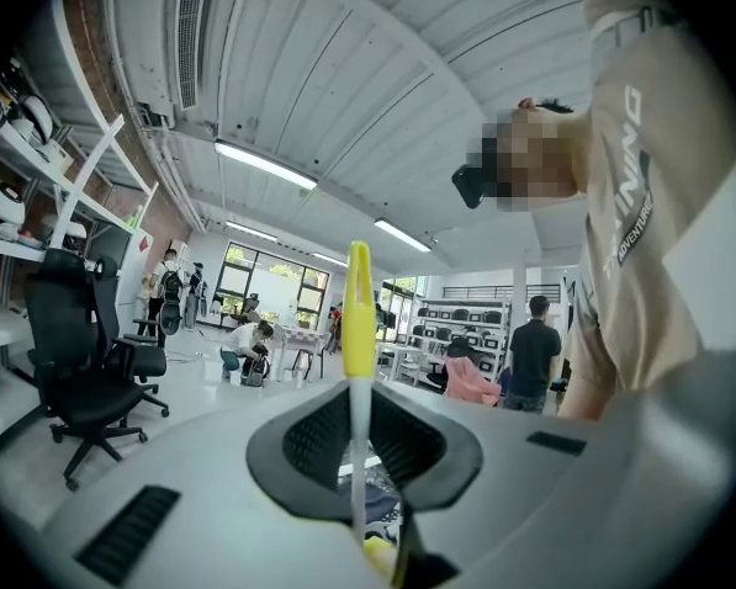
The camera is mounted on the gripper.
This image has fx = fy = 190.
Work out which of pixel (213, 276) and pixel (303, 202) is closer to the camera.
pixel (303, 202)
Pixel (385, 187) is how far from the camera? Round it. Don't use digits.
two hundred thirty centimetres
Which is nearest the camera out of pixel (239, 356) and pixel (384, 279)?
pixel (239, 356)
